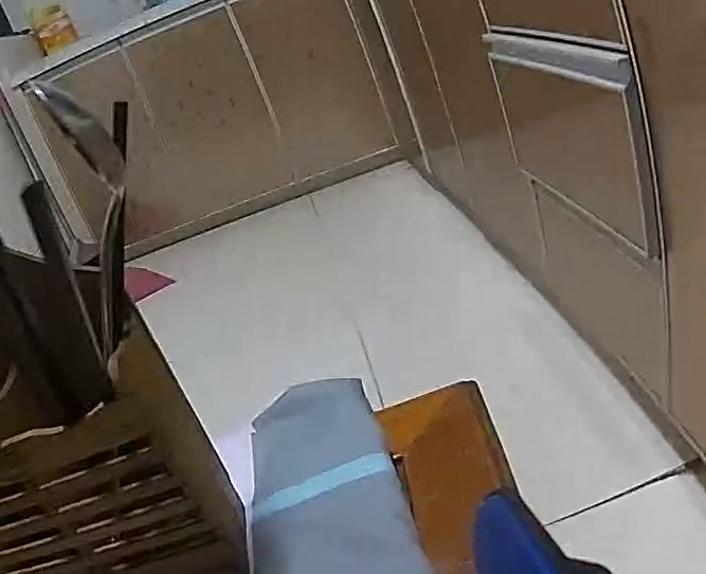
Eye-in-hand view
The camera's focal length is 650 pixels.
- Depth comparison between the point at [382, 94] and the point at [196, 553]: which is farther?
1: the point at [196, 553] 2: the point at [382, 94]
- 2
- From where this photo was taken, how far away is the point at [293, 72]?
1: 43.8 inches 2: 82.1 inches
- 2
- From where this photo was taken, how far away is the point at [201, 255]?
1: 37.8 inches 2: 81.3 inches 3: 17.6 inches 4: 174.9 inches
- 2
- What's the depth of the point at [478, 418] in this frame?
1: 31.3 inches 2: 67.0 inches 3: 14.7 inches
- 3
